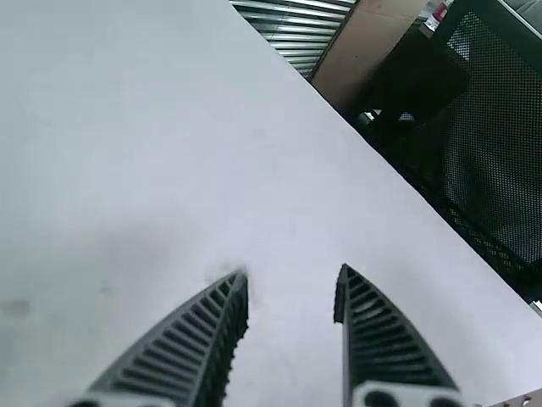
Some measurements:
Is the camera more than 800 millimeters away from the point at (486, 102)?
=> No
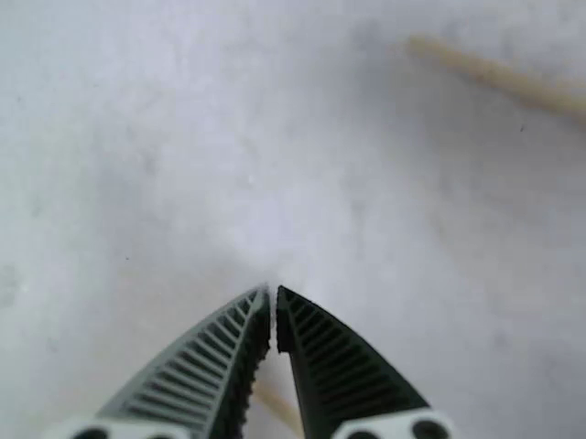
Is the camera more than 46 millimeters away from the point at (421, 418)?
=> Yes
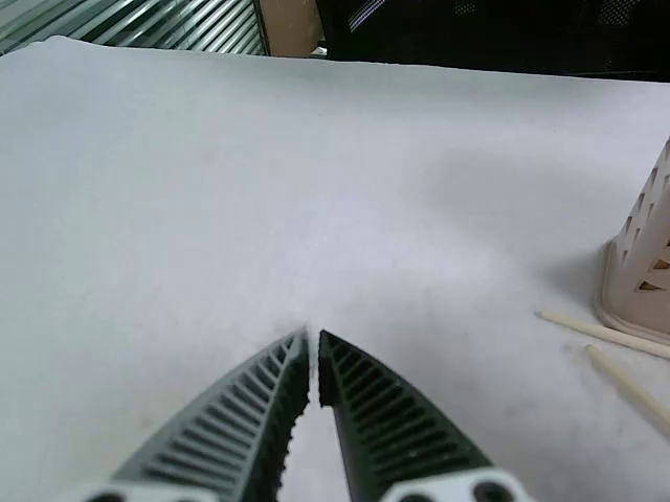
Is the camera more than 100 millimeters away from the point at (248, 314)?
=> Yes
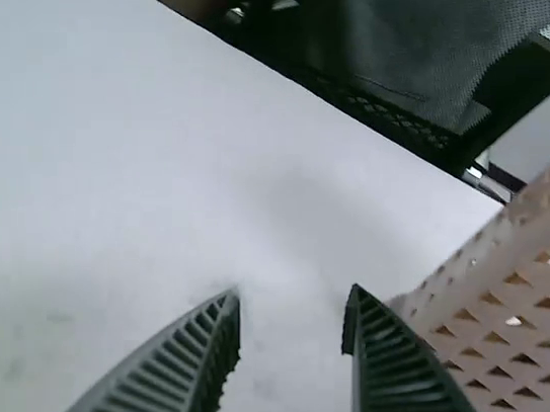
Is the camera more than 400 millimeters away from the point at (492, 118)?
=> Yes
